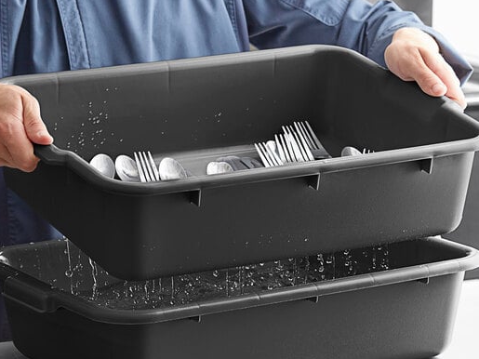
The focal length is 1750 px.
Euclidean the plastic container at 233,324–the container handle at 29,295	0.8 feet
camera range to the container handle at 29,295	6.5 feet
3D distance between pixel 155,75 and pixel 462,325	1.6 feet
